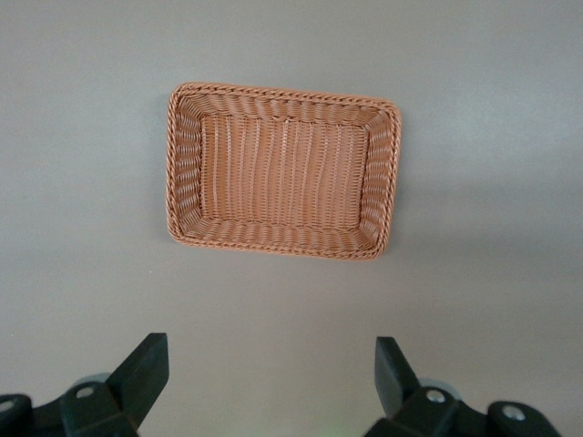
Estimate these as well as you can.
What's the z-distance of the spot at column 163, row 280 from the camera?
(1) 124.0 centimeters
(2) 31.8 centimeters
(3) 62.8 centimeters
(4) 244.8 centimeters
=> (3)
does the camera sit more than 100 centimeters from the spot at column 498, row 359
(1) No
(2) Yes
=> (1)
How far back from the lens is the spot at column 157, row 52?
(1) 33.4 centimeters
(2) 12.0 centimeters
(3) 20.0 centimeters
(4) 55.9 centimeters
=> (4)
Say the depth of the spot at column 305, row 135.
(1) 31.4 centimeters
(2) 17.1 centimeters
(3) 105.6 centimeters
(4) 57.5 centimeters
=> (4)
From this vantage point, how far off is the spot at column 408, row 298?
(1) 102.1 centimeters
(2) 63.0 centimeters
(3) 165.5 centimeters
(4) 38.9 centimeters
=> (2)
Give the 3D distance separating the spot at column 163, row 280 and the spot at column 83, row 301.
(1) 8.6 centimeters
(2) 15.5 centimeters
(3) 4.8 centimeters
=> (2)
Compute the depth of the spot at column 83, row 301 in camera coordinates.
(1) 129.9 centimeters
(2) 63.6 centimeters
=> (2)
